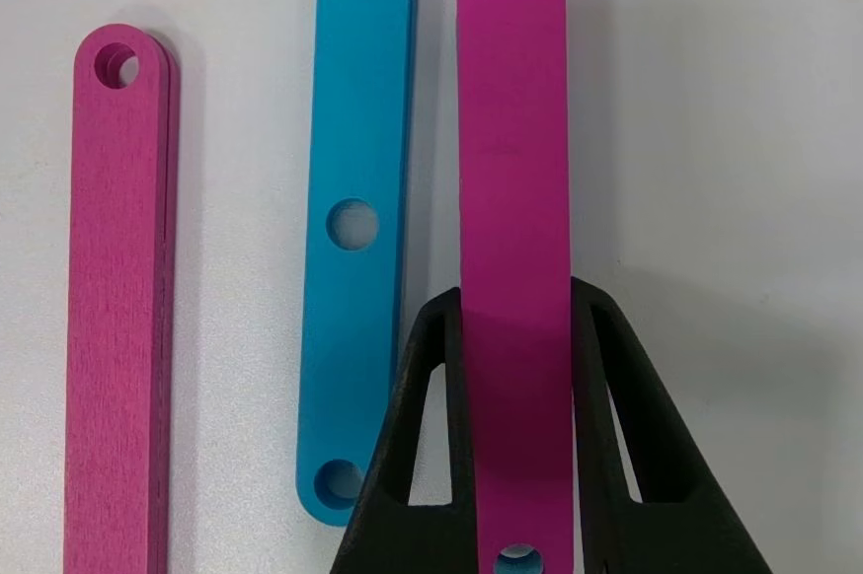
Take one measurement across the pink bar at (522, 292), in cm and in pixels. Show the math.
Real span ≈ 1.9 cm
Edge pixels: (462, 294), (570, 292)
Apparent span = √((570 - 462)² + (294 - 292)²) = 108 px
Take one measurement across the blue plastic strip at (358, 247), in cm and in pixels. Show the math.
Real span ≈ 1.9 cm
Edge pixels: (307, 245), (402, 249)
Apparent span = √((402 - 307)² + (249 - 245)²) = 95 px
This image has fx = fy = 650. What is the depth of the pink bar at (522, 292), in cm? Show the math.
Depth = focal length × real span / apparent span = 650 × 1.9 / 108 = 11.4 cm
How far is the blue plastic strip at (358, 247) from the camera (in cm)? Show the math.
Depth = focal length × real span / apparent span = 650 × 1.9 / 95 = 13.0 cm
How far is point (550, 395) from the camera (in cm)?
11.6
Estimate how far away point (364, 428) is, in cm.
12.4
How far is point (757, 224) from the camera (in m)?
0.13
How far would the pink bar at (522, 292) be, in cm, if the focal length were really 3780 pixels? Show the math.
Depth = focal length × real span / apparent span = 3780 × 1.9 / 108 = 66.5 cm
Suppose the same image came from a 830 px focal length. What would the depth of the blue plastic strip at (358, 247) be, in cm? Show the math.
Depth = focal length × real span / apparent span = 830 × 1.9 / 95 = 16.6 cm
